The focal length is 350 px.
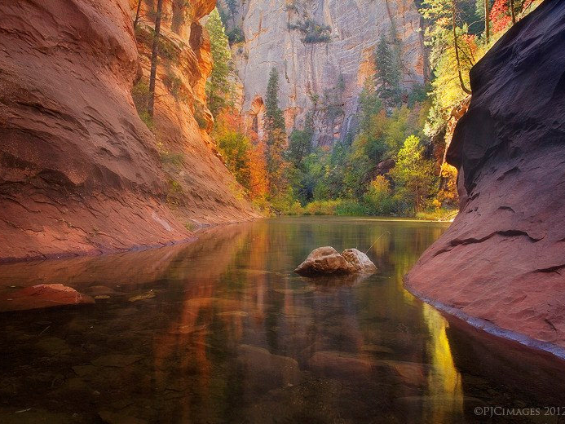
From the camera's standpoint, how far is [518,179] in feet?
15.0

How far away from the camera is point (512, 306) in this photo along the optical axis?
3215 mm

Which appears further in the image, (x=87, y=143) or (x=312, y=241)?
(x=312, y=241)

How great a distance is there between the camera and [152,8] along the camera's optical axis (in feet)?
65.3

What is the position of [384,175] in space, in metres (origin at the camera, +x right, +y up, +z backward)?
(13.57, 4.84, -46.64)

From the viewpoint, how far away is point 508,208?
4420mm

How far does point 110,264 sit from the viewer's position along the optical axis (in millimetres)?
6081

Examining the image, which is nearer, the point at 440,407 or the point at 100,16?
the point at 440,407

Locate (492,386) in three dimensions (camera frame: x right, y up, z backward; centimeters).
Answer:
(132, -109, -219)

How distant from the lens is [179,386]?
2080 mm

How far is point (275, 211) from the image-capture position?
1635 inches

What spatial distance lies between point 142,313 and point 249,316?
1.08 metres

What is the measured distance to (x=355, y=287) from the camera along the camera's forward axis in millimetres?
5274

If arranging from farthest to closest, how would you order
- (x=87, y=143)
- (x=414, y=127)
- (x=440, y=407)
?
1. (x=414, y=127)
2. (x=87, y=143)
3. (x=440, y=407)

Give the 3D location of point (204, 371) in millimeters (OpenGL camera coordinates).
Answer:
(-515, -1048, -2307)

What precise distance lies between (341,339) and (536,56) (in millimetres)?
4710

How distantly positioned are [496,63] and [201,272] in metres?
6.25

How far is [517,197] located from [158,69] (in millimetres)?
19629

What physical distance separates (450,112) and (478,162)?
2010 centimetres

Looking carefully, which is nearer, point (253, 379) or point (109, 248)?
point (253, 379)

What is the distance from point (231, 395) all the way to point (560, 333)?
253 cm

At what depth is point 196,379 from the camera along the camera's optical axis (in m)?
2.18

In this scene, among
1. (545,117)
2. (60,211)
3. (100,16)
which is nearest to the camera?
(545,117)
